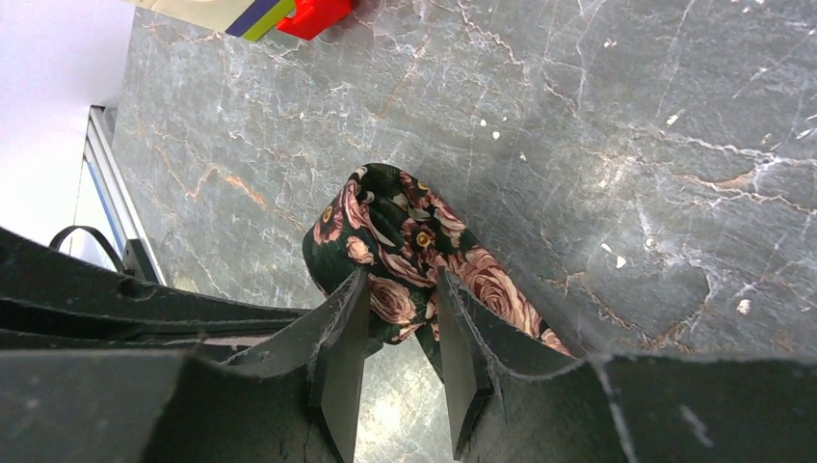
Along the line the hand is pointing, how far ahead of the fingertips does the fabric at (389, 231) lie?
Approx. 0.5 in
